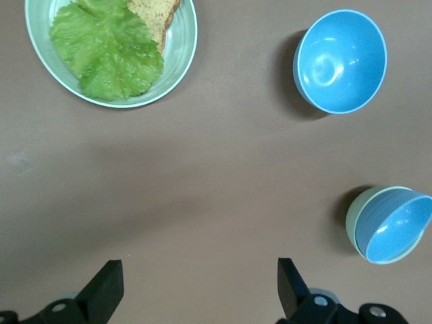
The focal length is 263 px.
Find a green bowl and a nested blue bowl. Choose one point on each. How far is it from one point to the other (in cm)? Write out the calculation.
Green bowl: pixel (351, 217), depth ≈ 42.2 cm
Nested blue bowl: pixel (394, 228), depth ≈ 45.4 cm
Difference in the image plane ≈ 9.4 cm
Depth difference = 45.4 - 42.2 = 3.2 cm
Straight-line distance = √(difference in the image plane² + depth difference²) = √(9.4² + 3.2²) = 9.9 cm
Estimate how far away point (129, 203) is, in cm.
39.1
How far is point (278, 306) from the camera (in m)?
0.476
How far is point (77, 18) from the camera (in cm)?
30.1
